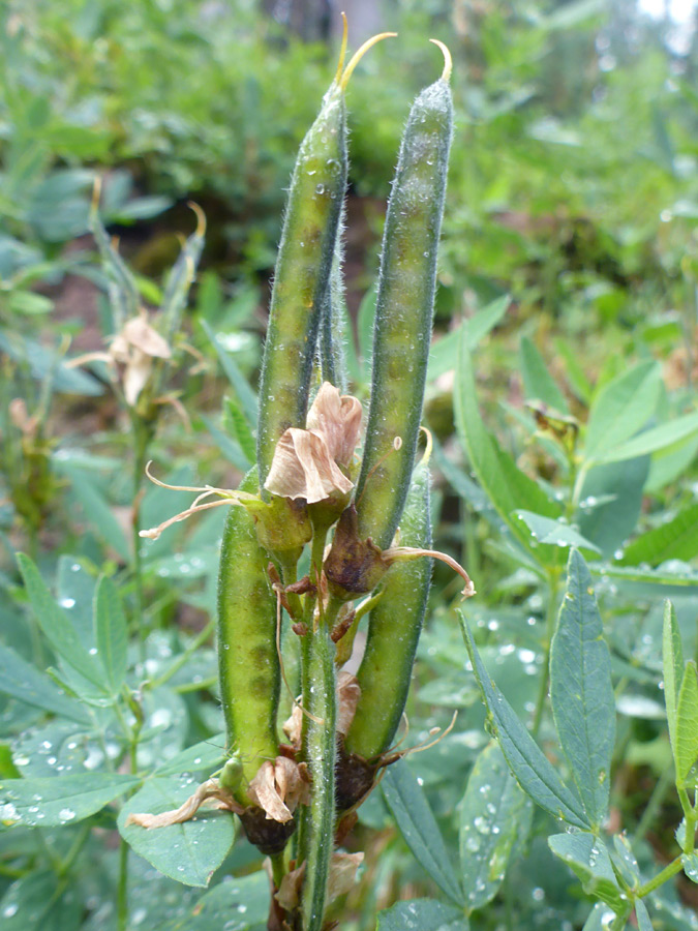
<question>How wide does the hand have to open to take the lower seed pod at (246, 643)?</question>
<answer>0.6 cm wide.</answer>
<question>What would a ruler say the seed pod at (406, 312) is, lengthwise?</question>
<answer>It's 5.0 cm long.</answer>
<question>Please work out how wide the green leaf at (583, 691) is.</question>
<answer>Around 0.7 cm, I'd say.</answer>
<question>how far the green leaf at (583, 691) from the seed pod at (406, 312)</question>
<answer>Straight line: 4.5 cm.</answer>
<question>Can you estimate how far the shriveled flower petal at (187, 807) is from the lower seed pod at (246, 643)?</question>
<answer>Straight line: 1.8 cm.</answer>
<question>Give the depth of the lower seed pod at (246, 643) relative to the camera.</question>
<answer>10.2 cm.</answer>
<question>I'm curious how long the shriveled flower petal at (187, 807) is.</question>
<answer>It's 1.1 cm long.</answer>
